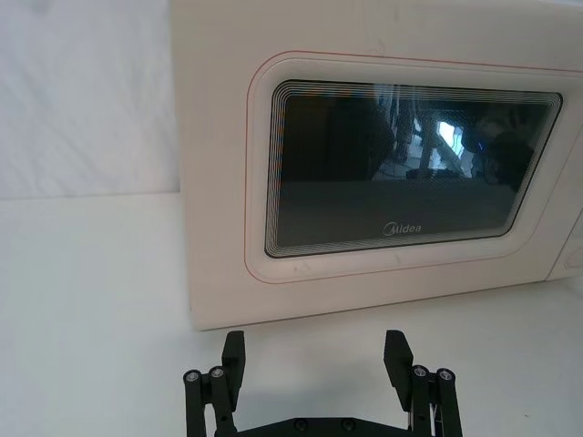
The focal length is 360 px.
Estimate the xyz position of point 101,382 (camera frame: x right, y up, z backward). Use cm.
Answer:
(-13.4, -11.4, -24.8)

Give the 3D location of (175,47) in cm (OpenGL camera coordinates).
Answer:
(-5.9, 8.5, -17.7)

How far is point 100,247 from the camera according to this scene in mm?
394

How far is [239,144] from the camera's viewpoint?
0.210 meters

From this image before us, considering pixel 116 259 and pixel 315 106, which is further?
pixel 116 259

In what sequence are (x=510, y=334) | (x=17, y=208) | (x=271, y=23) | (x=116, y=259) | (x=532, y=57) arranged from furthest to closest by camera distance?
(x=17, y=208)
(x=116, y=259)
(x=510, y=334)
(x=532, y=57)
(x=271, y=23)

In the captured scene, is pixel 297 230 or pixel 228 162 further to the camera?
pixel 297 230

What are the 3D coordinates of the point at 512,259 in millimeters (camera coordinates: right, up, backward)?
(206, -38, -339)

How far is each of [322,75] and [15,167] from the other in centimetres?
45.4

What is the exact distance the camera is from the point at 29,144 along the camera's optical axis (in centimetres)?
45.1

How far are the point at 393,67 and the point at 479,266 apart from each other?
212 mm

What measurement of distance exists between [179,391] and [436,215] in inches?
9.24

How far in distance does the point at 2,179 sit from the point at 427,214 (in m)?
0.518

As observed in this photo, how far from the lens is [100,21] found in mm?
406

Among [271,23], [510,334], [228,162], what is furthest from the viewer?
[510,334]

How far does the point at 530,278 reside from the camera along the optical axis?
36.1 centimetres

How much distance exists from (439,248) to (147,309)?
0.851ft

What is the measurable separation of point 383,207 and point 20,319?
0.308 m

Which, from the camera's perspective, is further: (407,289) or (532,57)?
(407,289)

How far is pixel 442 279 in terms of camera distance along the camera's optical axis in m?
0.327

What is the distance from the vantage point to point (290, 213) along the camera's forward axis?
0.822 feet

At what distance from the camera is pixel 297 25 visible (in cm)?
18.7

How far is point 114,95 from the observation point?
0.448 meters
